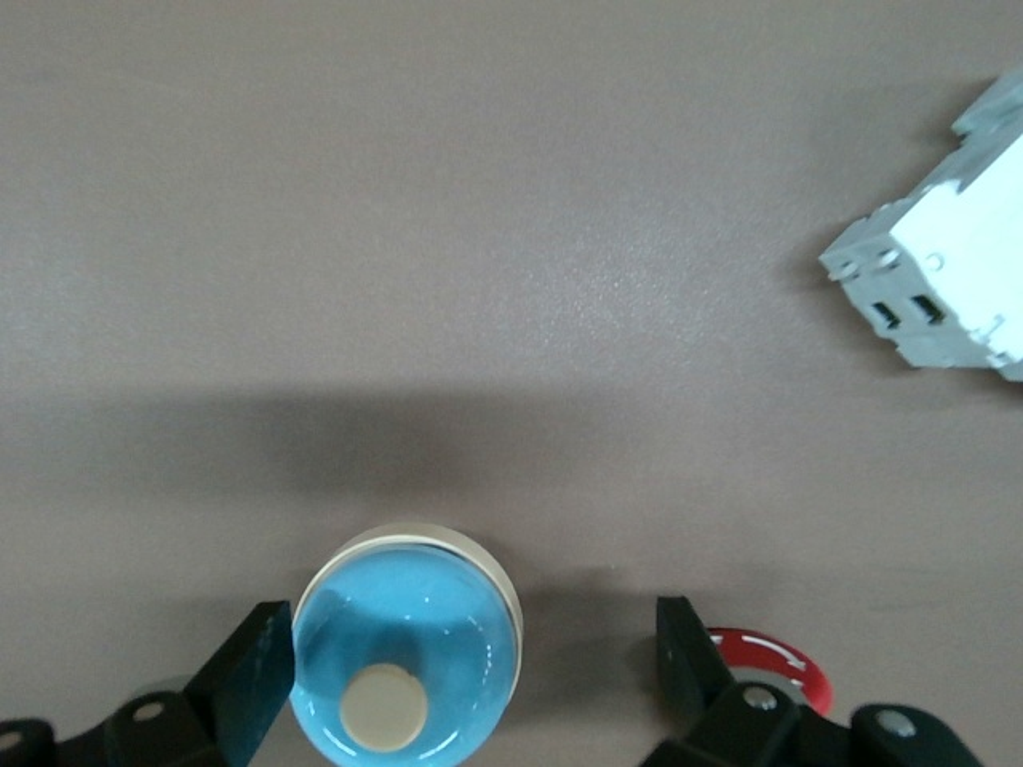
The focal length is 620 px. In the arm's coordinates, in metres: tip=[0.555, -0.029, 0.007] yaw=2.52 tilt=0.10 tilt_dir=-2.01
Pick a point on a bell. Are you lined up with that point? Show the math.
Bell: pixel (405, 665)
Where the gripper would land: (474, 611)
Offset right in the picture ≈ -0.015 m
Offset up in the picture ≈ -0.005 m
Picture right, in the arm's axes = (cos(yaw), sin(yaw)) = (cos(2.52), sin(2.52)) = (-0.813, 0.582)
Picture up, in the arm's axes = (-sin(yaw), cos(yaw)) = (-0.582, -0.813)
Move = offset right * picture right + offset up * picture up = -0.015 * (-0.813, 0.582) + (-0.005) * (-0.582, -0.813) = (0.015, -0.005) m
Goal = tip + move = (0.555, -0.029) + (0.015, -0.005) = (0.570, -0.034) m
Distance to move = sqrt(0.015^2 + (-0.005)^2) = 0.016 m
Lined up (within 0.02 m)? 0.016 < 0.02, so yes
